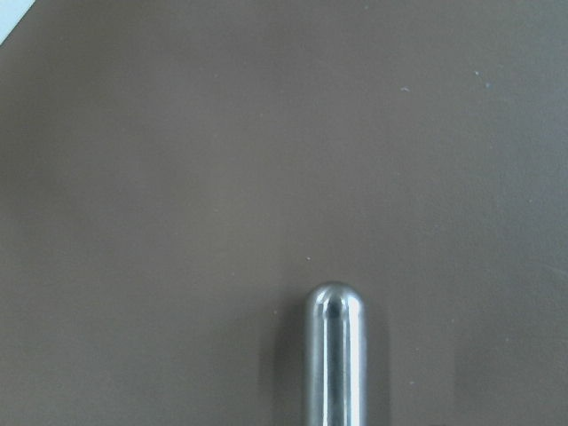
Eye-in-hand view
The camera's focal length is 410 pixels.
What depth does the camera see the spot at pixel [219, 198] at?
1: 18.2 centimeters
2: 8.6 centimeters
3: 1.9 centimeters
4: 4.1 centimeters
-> 1
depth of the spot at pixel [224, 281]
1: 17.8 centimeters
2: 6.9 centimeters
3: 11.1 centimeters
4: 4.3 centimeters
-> 1
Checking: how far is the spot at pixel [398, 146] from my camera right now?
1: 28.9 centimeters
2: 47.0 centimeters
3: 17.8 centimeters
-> 3
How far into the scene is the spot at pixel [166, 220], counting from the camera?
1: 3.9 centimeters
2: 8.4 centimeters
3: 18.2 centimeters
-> 3
